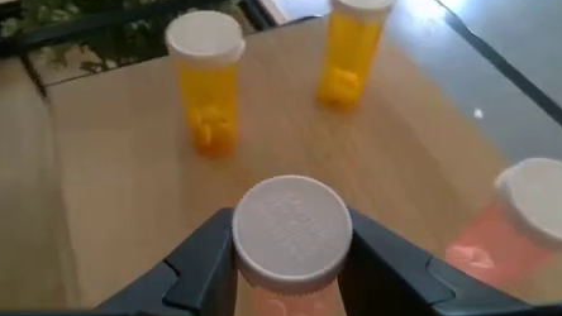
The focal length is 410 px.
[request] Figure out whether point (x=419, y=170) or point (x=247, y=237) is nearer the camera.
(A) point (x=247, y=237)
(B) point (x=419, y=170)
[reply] A
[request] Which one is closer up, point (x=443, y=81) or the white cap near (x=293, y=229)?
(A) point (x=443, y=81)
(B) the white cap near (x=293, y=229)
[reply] B
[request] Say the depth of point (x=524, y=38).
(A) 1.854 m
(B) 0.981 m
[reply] A
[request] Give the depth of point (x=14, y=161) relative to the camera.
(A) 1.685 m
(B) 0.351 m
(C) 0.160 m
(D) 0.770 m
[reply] B
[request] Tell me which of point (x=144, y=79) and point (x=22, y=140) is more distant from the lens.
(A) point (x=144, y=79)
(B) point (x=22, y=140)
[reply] B
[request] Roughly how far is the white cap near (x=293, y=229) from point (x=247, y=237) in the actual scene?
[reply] 0.010 m
